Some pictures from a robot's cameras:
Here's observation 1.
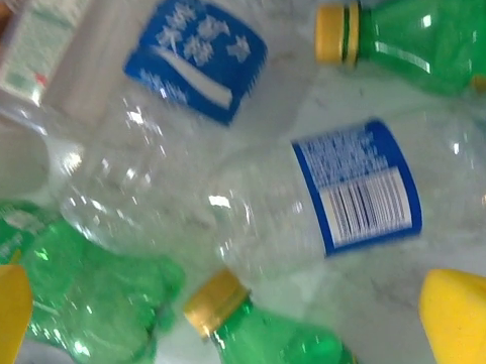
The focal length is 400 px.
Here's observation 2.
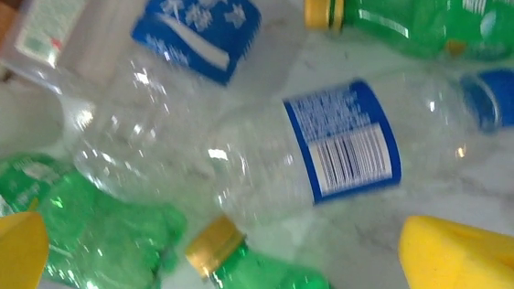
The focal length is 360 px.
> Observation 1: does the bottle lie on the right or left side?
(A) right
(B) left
A
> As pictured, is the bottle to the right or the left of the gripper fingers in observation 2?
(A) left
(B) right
B
